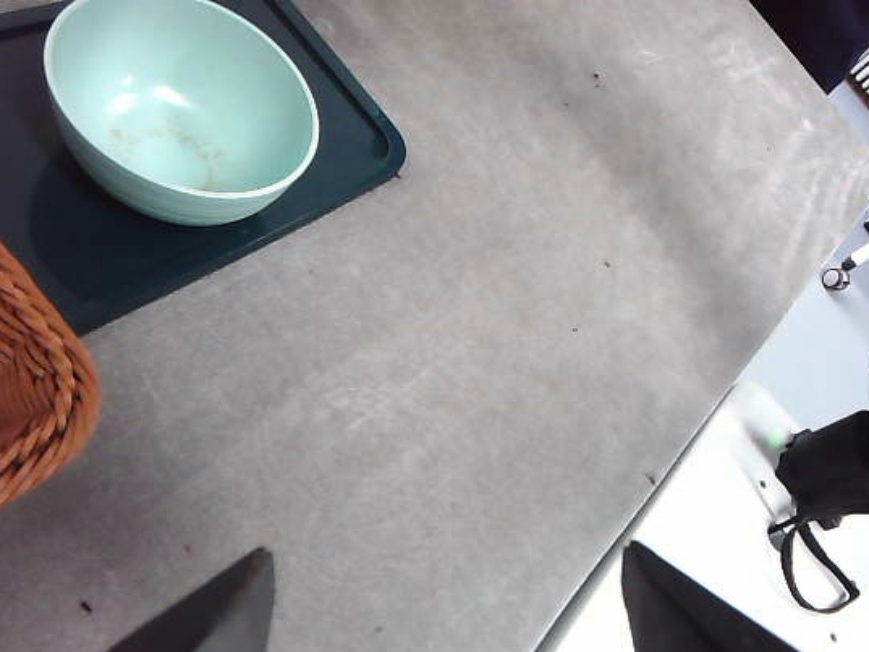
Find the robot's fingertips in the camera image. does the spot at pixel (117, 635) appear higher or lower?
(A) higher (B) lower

(B)

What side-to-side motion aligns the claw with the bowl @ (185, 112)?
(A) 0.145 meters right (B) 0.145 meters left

(B)

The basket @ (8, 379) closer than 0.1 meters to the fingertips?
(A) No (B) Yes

(A)

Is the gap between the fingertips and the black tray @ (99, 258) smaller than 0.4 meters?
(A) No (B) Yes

(B)

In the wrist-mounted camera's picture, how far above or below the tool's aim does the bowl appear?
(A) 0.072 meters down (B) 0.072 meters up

(B)

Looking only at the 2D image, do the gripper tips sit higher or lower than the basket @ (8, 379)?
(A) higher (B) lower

(B)

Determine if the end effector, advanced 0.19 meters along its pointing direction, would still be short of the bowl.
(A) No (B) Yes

(B)

